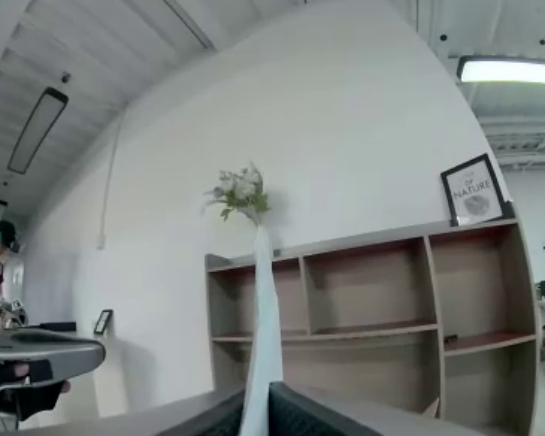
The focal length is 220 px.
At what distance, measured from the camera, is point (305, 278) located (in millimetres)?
608

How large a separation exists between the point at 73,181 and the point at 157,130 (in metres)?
1.53

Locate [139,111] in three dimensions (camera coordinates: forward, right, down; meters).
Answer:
(1.758, -1.117, -0.962)

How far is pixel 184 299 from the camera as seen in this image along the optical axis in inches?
36.56

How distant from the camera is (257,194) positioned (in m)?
0.79

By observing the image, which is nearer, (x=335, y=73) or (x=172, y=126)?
(x=335, y=73)

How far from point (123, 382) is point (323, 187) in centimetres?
149.1

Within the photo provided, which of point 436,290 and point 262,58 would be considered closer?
point 436,290

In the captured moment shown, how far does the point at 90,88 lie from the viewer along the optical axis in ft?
5.62

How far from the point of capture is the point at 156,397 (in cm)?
82.2

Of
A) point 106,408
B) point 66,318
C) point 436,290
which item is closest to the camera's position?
point 436,290

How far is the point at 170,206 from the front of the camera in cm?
115.0

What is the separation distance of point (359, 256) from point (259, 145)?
651 mm

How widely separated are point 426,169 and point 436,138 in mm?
145

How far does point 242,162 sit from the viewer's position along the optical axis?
103.6 centimetres

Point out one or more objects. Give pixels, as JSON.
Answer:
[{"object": "paper", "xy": [260, 333]}]

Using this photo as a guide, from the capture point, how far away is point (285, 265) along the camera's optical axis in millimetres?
717

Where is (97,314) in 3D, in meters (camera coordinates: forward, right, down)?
(1.199, -1.197, 0.601)
